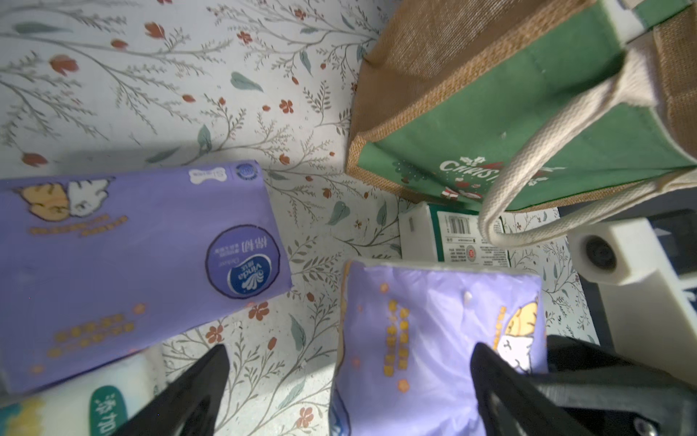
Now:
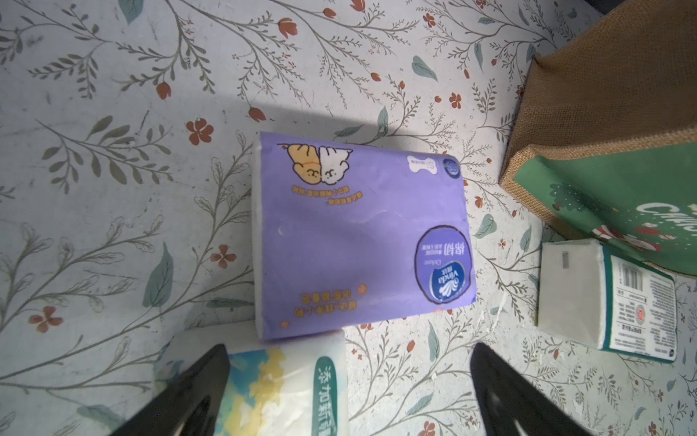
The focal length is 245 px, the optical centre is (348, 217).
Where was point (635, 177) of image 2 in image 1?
[421, 145]
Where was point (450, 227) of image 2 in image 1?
[247, 226]
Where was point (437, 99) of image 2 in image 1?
[265, 108]
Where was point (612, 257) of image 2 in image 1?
[438, 213]
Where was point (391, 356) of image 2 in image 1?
[251, 359]
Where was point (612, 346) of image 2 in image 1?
hidden
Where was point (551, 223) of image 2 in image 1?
[404, 196]
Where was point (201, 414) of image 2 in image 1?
on the gripper
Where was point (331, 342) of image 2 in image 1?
[114, 369]
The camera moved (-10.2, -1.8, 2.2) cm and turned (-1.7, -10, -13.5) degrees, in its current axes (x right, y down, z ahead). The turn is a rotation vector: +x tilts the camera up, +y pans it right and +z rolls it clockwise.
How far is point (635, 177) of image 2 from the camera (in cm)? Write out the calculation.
Match in image 1: (421, 145)
Lens distortion: small
Without the rotation = (421, 145) rotated by (1.7, 10, 13.5) degrees = (489, 157)
Disparity in x = 489 − 635 = -146 px
Pixels from centre = 489 − 348 = 141 px
Depth = (focal length × move right − pixels from centre × move ahead) / disparity = (245 × (-10.2) − 141 × 2.2) / (-146) = (-2499 − 310.2) / (-146) = -2809.2 / (-146) = 19.2 cm
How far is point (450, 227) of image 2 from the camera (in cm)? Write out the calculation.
Match in image 1: (247, 226)
Lens distortion: small
Without the rotation = (247, 226) rotated by (1.7, 10, 13.5) degrees = (295, 201)
Disparity in x = 295 − 450 = -155 px
Pixels from centre = 295 − 348 = -53 px
Depth = (focal length × move right − pixels from centre × move ahead) / disparity = (245 × (-10.2) − (-53) × 2.2) / (-155) = (-2499 − (-116.6)) / (-155) = -2382.4 / (-155) = 15.4 cm
